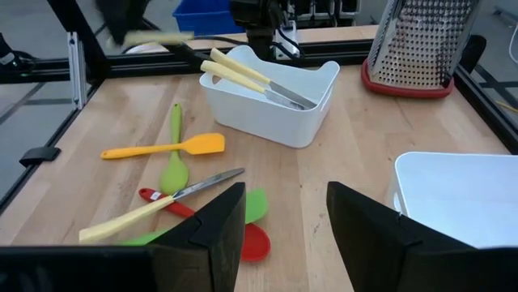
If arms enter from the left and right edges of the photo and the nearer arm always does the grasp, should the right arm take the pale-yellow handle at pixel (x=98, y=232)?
No
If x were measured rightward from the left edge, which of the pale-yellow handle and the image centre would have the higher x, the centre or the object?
The centre
